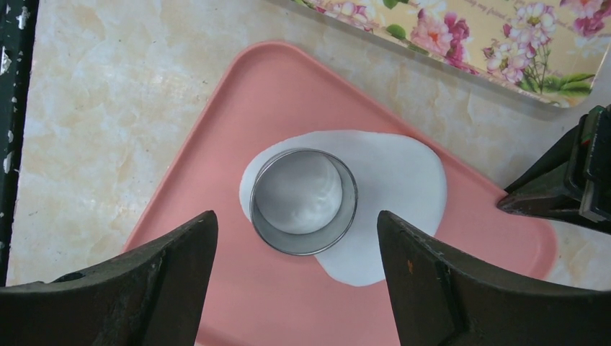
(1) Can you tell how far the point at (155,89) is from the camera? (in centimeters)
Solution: I'd say 21.3 centimeters.
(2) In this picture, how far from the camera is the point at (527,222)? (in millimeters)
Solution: Roughly 266 millimeters.
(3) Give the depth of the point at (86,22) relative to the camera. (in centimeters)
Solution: Maybe 20.1 centimeters.
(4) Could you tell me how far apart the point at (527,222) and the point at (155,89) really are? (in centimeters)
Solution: About 31.5 centimeters, straight-line.
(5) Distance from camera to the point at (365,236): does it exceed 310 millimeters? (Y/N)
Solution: N.
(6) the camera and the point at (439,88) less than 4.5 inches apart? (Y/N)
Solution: N.
